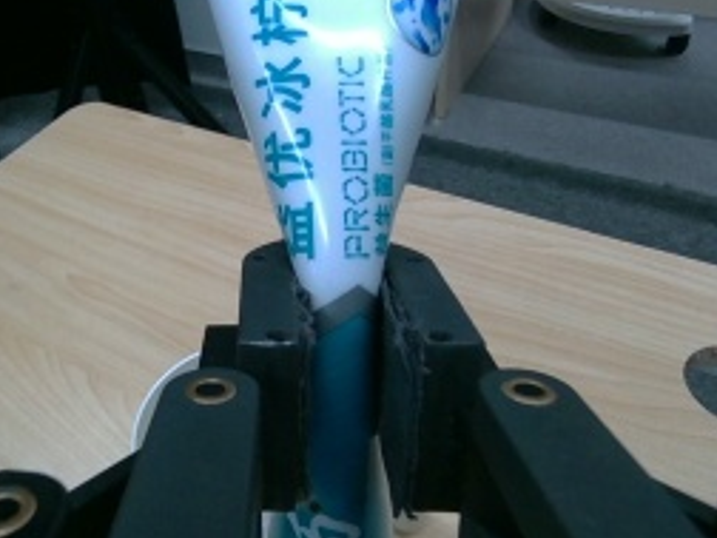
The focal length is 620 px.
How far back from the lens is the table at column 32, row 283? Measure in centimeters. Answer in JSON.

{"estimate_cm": 40.2}

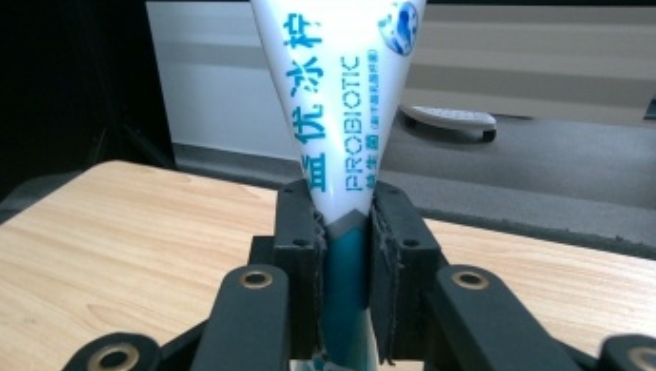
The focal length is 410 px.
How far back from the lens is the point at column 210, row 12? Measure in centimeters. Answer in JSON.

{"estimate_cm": 140.3}

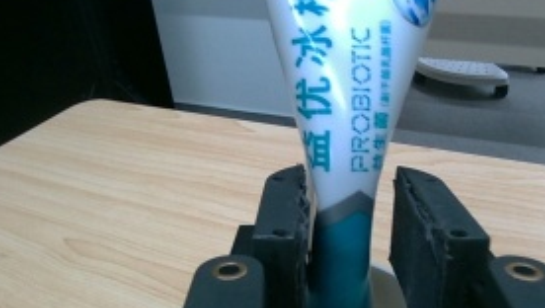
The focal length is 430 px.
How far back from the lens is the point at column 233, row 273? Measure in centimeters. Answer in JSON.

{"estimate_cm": 6.9}

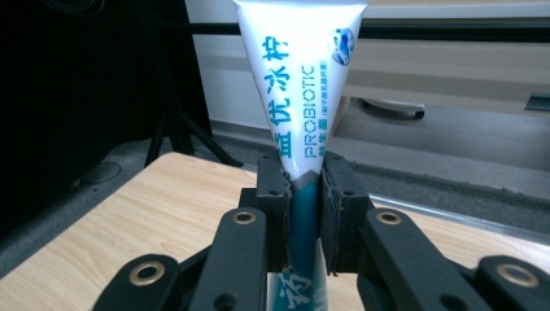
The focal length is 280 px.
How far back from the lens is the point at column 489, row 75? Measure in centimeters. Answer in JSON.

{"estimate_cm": 110.9}

